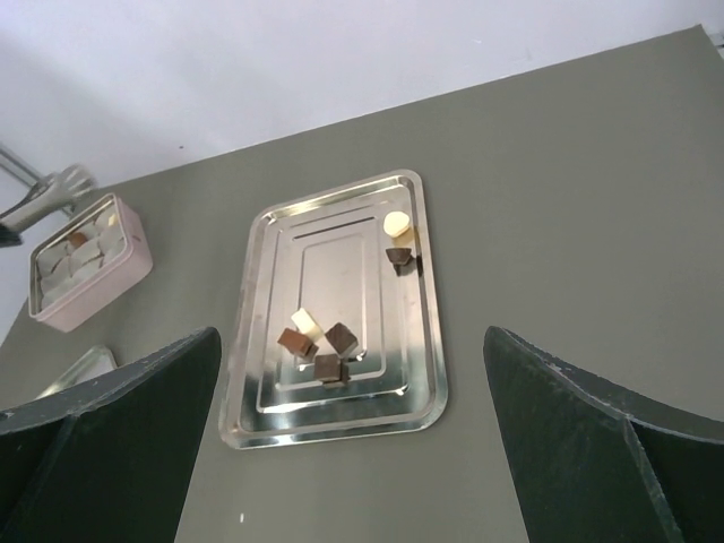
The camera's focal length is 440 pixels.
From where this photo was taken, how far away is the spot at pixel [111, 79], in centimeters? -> 70.0
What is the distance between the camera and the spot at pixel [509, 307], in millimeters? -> 454
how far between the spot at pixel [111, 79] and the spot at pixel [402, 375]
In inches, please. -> 25.7
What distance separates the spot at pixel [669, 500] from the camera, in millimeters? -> 61
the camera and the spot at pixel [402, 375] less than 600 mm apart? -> Yes.
